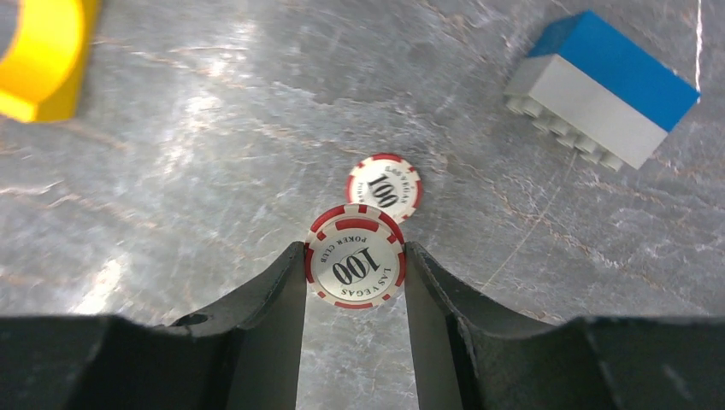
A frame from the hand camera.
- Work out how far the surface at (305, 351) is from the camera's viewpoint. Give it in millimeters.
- 233 mm from the camera.
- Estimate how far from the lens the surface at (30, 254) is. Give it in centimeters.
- Depth: 21.1 cm.
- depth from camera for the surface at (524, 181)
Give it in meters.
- 0.199 m or so.
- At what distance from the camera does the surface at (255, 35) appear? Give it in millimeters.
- About 176 mm from the camera.
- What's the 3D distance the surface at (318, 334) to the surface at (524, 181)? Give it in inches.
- I get 5.9 in.
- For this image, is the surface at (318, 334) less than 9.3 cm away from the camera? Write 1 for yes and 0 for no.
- 0
